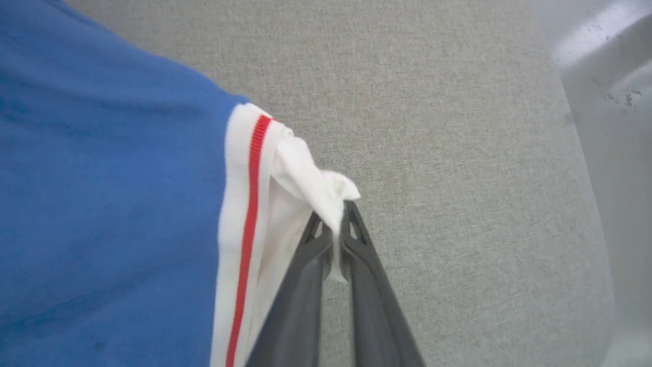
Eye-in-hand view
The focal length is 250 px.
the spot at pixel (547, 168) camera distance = 17.8 centimeters
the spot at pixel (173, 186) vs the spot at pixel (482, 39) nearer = the spot at pixel (173, 186)
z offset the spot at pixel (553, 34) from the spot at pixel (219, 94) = 7.3 centimeters
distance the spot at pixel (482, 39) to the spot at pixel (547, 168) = 10.9 centimeters
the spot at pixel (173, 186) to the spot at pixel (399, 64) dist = 16.0 centimeters
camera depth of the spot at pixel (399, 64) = 17.3 centimeters
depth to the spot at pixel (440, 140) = 16.6 centimeters
